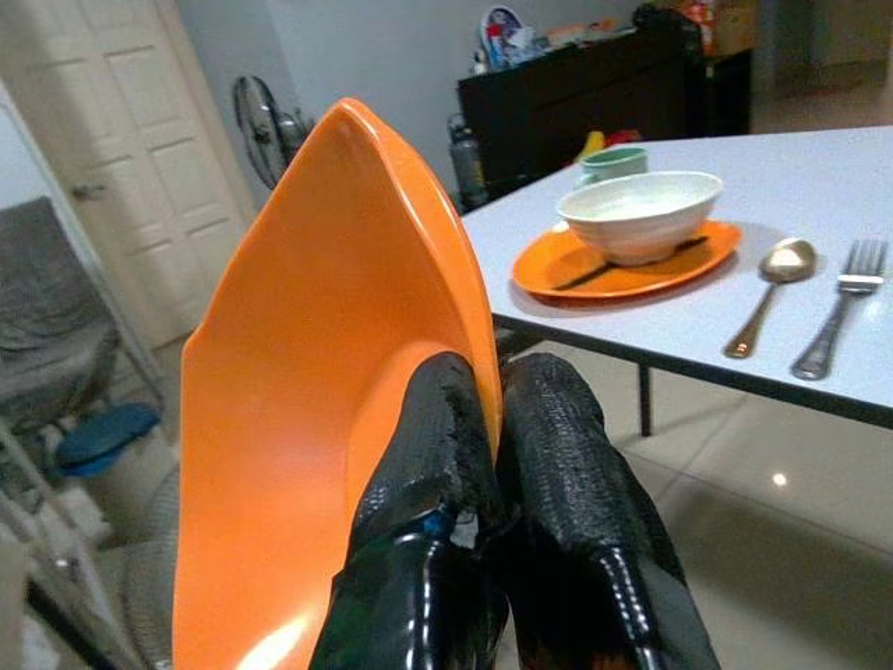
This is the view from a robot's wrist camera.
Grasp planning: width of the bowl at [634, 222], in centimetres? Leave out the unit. 12.4
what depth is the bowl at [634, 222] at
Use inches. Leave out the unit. 19.9
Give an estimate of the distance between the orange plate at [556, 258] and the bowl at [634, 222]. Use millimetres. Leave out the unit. 139
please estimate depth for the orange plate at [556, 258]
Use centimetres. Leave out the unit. 63.5
